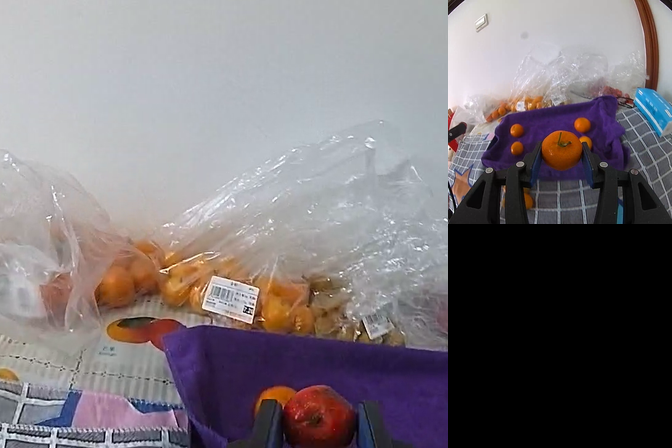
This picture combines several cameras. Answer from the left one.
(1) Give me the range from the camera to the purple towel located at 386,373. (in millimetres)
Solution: 318
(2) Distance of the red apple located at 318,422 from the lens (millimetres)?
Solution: 95
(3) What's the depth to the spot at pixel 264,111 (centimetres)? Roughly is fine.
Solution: 42
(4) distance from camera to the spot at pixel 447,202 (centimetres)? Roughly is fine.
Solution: 45
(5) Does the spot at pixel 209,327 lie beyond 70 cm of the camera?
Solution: no
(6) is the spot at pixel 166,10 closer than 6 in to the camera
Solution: no
